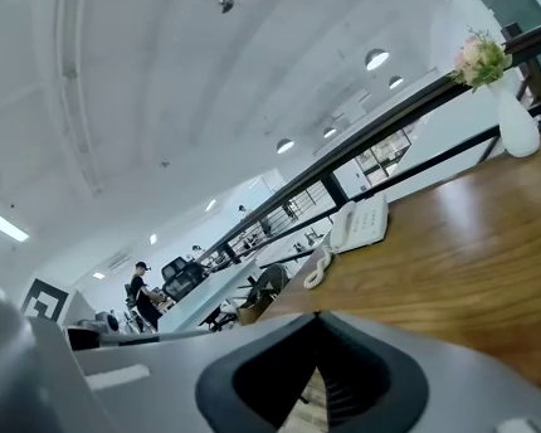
The nearer to the camera, of point (478, 198) and point (485, 210), is point (485, 210).
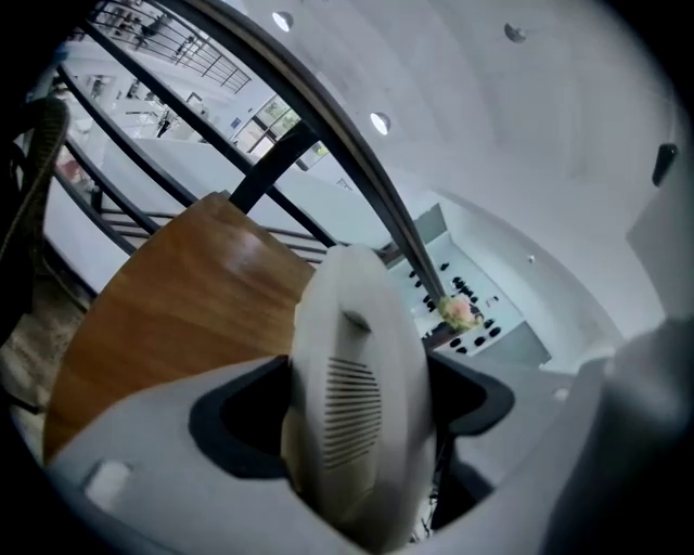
The nearer to the camera, of point (493, 344) and point (453, 278), is point (493, 344).
